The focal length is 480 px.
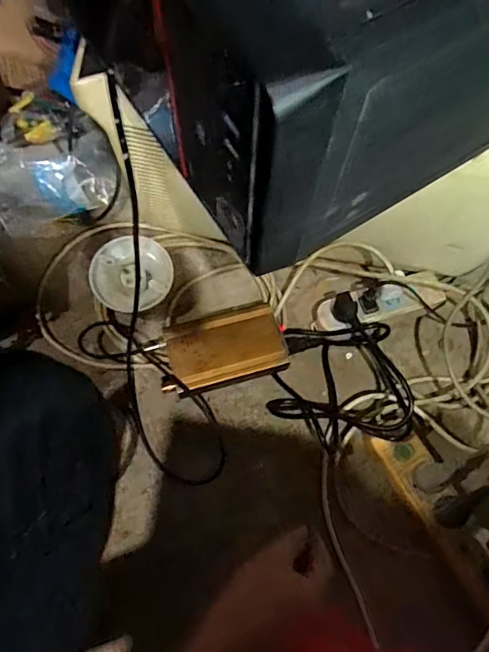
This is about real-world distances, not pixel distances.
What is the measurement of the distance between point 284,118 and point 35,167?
1.773 feet

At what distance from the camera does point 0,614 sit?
1.030 ft

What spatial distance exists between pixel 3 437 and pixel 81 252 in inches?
16.97

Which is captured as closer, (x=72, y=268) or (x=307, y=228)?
(x=307, y=228)

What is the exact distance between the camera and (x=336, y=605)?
1.684 feet

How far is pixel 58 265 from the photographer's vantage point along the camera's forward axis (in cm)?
70.0

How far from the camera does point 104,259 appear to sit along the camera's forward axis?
63.9 centimetres

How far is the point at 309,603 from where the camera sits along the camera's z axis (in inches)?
20.43

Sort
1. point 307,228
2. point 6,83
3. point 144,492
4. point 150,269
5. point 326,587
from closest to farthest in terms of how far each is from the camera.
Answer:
point 307,228 < point 326,587 < point 144,492 < point 150,269 < point 6,83

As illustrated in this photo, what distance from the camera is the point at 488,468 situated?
598 millimetres

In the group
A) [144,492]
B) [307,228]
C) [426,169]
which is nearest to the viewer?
[307,228]

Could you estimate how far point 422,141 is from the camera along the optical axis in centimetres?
28.0

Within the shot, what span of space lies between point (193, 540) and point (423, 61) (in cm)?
53.3

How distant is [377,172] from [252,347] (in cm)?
33.9

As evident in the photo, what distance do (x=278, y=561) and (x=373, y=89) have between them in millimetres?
379

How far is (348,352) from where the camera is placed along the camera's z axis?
2.116 feet

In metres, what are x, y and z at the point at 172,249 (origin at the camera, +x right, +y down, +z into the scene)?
(-0.105, -0.112, 0.705)

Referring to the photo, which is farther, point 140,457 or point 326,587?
point 140,457

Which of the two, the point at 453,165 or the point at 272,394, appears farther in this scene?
the point at 272,394

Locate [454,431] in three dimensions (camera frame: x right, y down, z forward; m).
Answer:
(0.274, 0.137, 0.624)

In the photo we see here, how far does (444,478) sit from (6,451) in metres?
0.452

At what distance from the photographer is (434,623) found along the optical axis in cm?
53.0

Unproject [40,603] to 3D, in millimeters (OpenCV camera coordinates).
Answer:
(-145, 196, 340)
